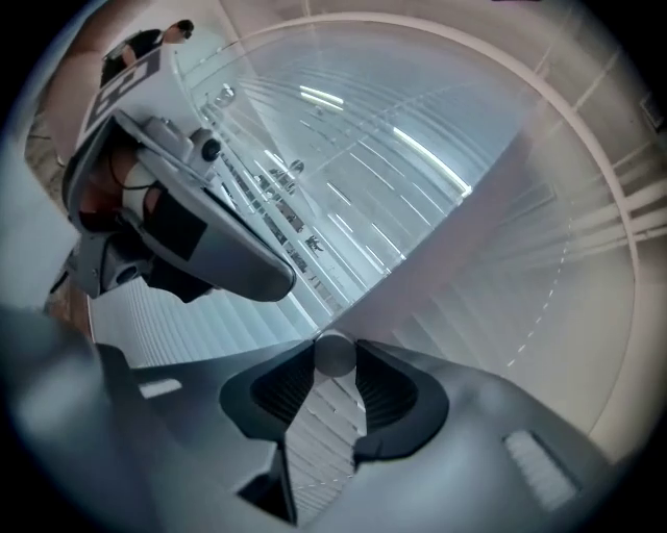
what depth is the spot at (416,290) at I'd estimate 11.6 cm.
Given the spot at (462,217) and the spot at (423,334), return the one closer to the camera. The spot at (462,217) is the nearer one.
Check if the spot at (398,283) is closer to camera than the spot at (475,283). (yes/no) Yes
How far is the spot at (414,290) from me, looking through this camera? Close to 11.6 cm.
Would you say the spot at (458,308) sits under 6.4 cm away from the camera? (yes/no) No
The spot at (458,308) to the spot at (414,290), how far? Best guess: 8.4 cm.
how far apart the spot at (475,283) and the spot at (462,217) Just about 8.6 cm.
how far between the spot at (398,283) and the spot at (423,334) Somewhere around 8.0 cm.
